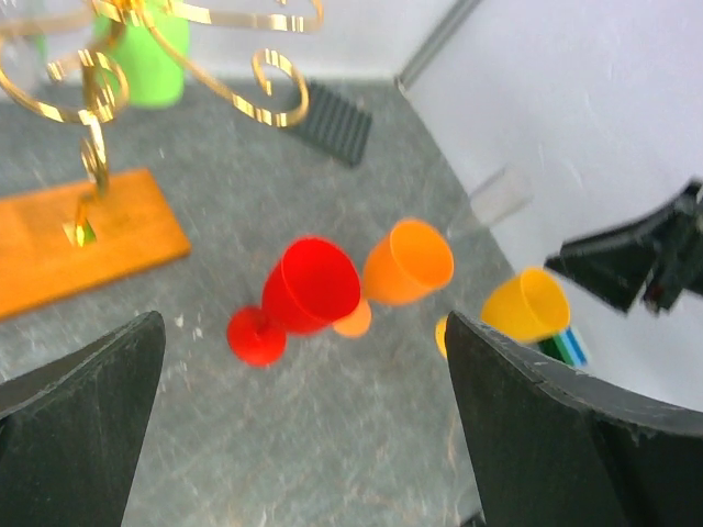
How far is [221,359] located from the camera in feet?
1.713

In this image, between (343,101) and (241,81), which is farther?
(343,101)

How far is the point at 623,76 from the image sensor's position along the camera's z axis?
2.388 ft

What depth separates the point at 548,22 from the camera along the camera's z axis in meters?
0.786

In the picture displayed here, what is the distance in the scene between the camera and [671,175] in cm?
71.1

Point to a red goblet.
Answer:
(308, 291)

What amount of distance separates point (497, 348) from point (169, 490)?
43.2cm

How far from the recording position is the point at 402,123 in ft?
3.011

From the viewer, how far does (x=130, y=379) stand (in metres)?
0.114

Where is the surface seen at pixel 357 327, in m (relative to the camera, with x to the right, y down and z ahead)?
(0.006, 0.086, 0.640)

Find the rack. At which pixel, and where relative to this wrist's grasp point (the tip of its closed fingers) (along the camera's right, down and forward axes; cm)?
(60, 239), offset (-28.8, -4.4, 31.9)

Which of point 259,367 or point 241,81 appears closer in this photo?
point 259,367

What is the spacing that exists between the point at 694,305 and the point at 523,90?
42.9cm

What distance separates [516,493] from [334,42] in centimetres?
83.5

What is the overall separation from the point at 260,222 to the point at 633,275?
428 millimetres

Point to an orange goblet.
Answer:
(406,264)

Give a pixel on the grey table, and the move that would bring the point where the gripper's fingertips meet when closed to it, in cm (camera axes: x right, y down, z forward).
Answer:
(170, 439), offset (-16.7, 15.7, 30.9)

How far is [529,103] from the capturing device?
83.8 centimetres

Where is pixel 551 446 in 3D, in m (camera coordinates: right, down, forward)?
(0.036, 0.033, 0.088)

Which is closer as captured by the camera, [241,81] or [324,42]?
[241,81]

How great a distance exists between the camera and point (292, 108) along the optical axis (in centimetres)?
77.8
